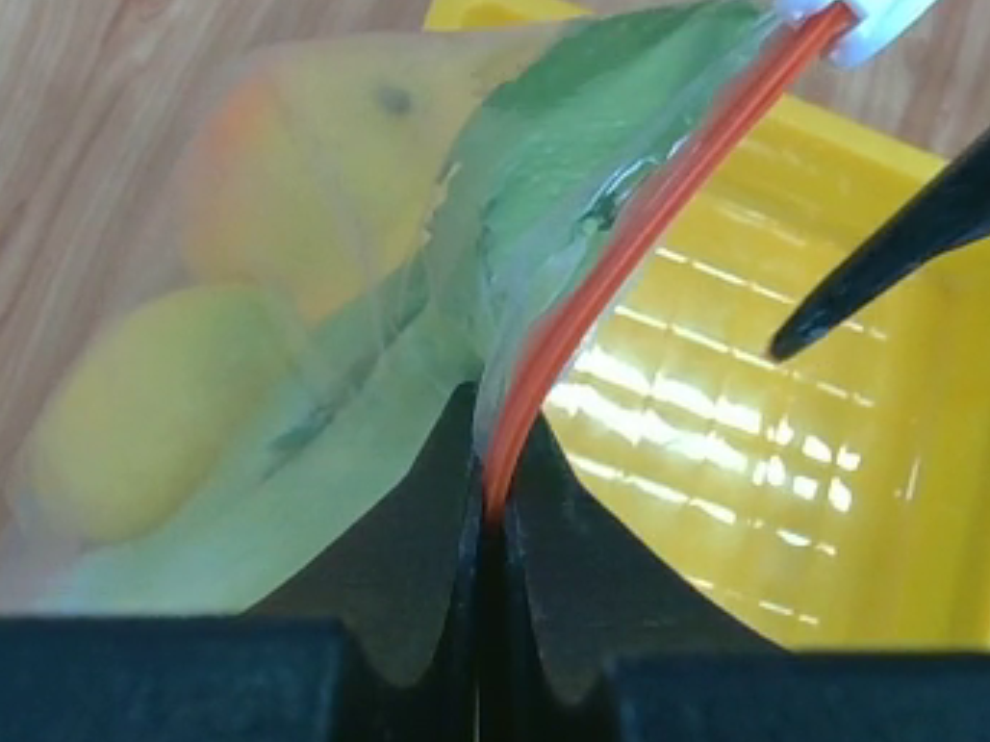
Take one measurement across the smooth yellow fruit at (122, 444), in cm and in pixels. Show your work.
Actual span ~ 9.6 cm
Edge pixels: (59, 530), (240, 287)
Apparent span = sqrt((240 - 59)**2 + (530 - 287)**2) = 303 px
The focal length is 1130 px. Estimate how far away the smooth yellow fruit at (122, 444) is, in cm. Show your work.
Distance from the camera = focal length * actual span / apparent span = 1130 * 9.6 / 303 = 35.8 cm
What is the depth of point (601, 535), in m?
0.098
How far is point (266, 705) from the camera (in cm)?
3.2
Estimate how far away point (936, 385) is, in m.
0.432
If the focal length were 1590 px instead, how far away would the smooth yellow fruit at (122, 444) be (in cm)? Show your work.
Distance from the camera = focal length * actual span / apparent span = 1590 * 9.6 / 303 = 50.4 cm
